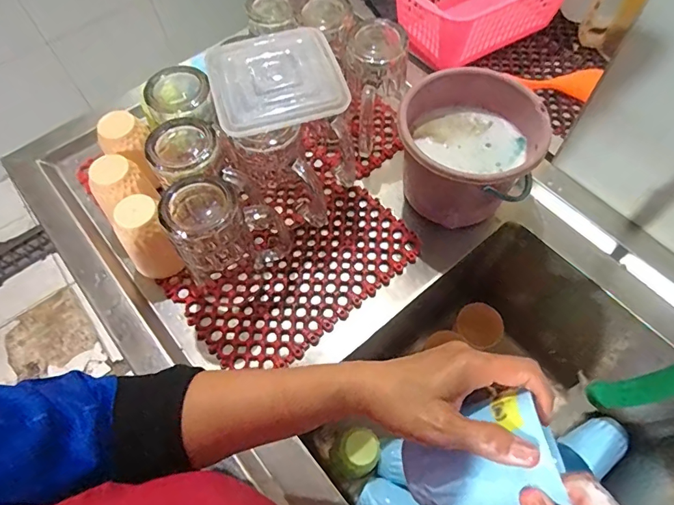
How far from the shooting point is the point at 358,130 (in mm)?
596

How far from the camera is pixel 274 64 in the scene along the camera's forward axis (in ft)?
1.672

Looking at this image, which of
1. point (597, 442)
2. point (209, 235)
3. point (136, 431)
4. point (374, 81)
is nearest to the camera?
point (136, 431)

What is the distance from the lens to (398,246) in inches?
23.33

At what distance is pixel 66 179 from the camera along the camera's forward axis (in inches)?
26.03

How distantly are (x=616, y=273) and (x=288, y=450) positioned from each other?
0.460m

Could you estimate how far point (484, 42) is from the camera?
2.367 ft

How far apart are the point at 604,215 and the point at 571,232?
0.054 metres

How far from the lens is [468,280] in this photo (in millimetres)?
728

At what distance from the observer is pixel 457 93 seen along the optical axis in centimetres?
58.0

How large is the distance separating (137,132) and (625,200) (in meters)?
0.642

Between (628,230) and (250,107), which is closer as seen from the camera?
(250,107)

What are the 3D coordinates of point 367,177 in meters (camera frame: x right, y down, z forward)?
(0.046, -0.110, 0.656)

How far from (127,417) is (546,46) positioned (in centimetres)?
83.1

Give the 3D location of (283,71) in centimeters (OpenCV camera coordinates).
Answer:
(-6.1, -20.7, 50.7)

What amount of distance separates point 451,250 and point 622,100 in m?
0.262

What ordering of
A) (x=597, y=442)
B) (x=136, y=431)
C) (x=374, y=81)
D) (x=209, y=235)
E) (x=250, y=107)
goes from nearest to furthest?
(x=136, y=431), (x=209, y=235), (x=250, y=107), (x=374, y=81), (x=597, y=442)

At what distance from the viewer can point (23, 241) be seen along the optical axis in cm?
166.8

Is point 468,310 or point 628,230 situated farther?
point 468,310

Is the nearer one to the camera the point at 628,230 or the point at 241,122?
the point at 241,122

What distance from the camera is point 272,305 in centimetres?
55.9

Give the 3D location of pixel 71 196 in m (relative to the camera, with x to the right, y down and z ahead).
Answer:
(-0.382, -0.081, 0.640)

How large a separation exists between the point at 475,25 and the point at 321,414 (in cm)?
61.2
